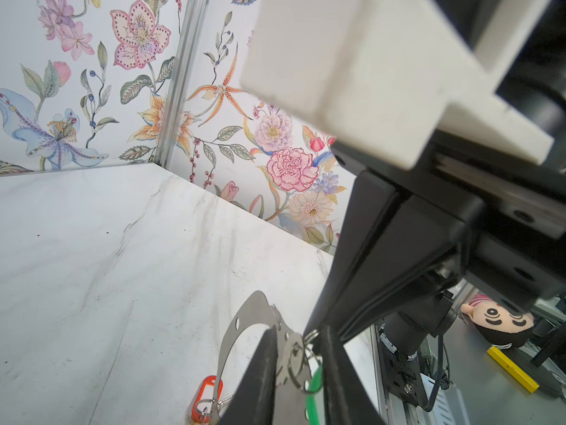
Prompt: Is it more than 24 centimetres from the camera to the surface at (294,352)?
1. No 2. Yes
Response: 1

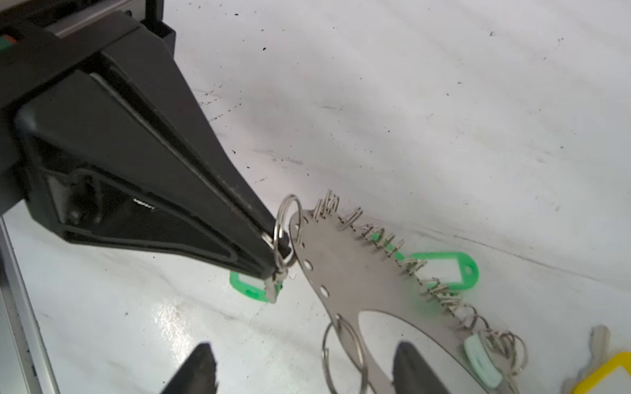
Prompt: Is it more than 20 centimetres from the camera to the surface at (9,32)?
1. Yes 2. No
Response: 2

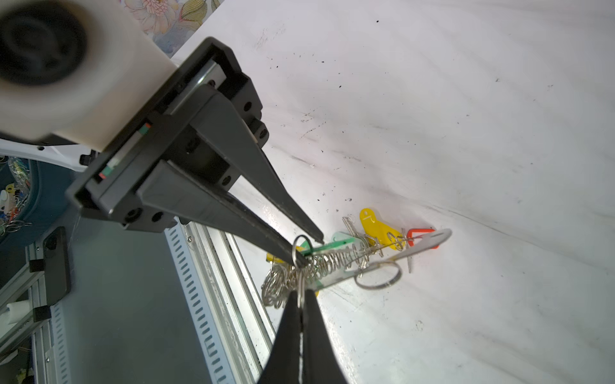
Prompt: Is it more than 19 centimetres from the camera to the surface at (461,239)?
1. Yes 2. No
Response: 1

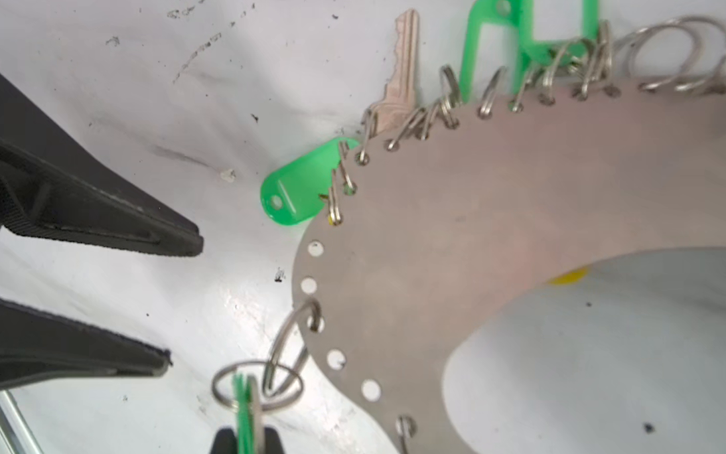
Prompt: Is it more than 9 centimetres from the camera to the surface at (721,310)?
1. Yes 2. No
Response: 1

